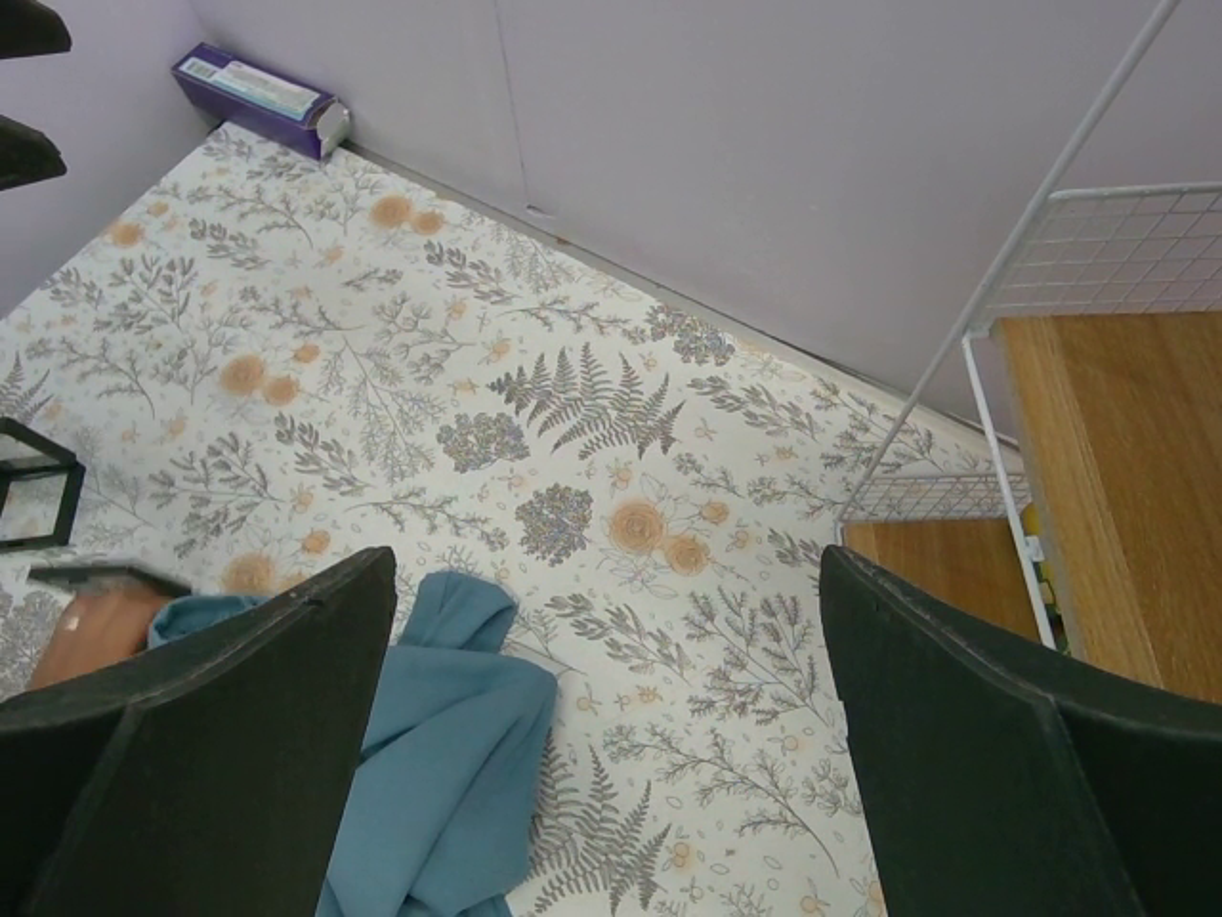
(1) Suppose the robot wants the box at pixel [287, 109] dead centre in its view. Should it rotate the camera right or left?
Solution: Left
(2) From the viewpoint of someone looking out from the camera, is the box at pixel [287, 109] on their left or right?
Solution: Left
